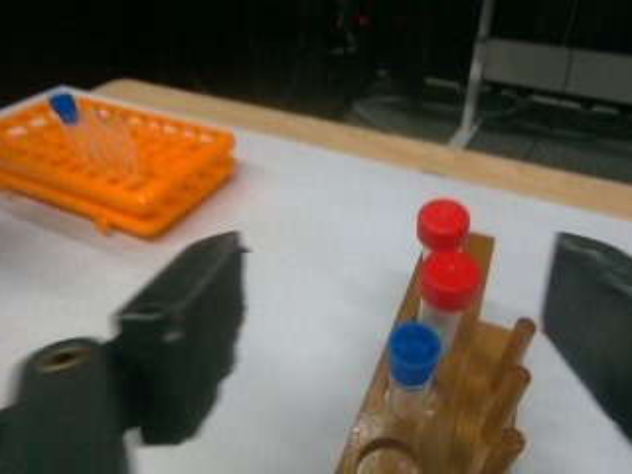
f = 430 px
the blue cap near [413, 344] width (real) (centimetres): 1.5
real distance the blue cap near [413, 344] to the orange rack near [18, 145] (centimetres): 43.7
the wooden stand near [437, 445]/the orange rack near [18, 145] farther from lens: orange rack
